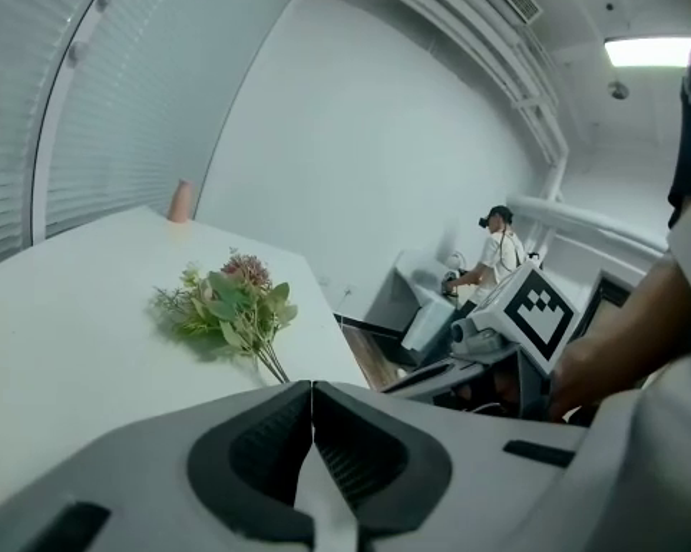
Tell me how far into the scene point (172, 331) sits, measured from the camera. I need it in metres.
0.217 metres.
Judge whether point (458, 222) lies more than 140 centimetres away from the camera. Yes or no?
Yes.
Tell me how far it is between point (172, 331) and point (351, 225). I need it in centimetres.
160.7 centimetres.
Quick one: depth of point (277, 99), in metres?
1.136 metres.
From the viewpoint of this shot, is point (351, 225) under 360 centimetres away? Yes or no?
Yes.
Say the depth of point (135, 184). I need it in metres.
0.448 metres.
